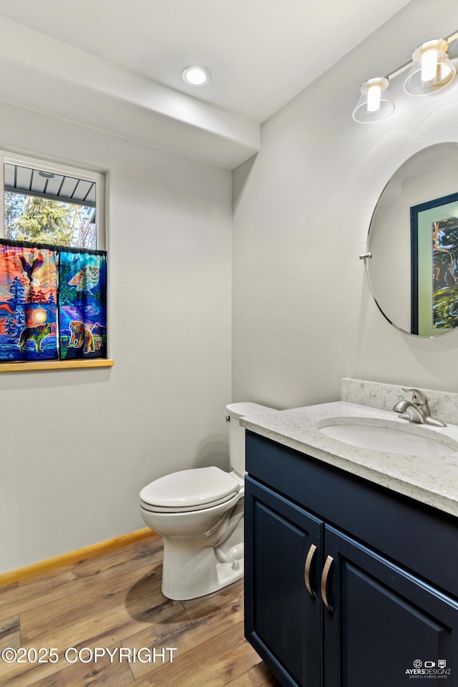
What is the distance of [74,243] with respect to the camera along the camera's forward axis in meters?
2.00

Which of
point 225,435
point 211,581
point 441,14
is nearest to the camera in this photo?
point 441,14

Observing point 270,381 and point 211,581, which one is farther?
point 270,381

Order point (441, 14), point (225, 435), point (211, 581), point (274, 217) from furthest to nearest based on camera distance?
point (225, 435) → point (274, 217) → point (211, 581) → point (441, 14)

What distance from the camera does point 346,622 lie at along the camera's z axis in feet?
2.93

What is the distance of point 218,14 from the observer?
4.73 ft

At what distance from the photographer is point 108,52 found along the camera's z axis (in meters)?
1.62

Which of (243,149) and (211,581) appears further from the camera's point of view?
(243,149)

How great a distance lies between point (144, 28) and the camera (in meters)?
1.50

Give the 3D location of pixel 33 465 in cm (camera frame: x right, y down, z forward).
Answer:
(-100, 62, 183)

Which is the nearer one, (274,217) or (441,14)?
(441,14)

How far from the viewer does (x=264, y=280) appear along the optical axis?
2143mm

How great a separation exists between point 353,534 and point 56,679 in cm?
122

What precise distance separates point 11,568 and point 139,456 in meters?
0.79

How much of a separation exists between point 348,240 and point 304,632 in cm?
146

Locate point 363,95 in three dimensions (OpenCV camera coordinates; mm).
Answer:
(523, -966, 1398)

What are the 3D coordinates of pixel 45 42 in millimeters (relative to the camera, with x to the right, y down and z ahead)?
(-780, -1278, 1524)

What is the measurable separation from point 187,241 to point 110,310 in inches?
26.1

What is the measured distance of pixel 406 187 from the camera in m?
1.37

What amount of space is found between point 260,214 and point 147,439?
152 cm

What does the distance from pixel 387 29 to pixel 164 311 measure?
1.67m

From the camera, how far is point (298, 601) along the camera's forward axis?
1035 mm

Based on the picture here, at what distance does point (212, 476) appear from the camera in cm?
184
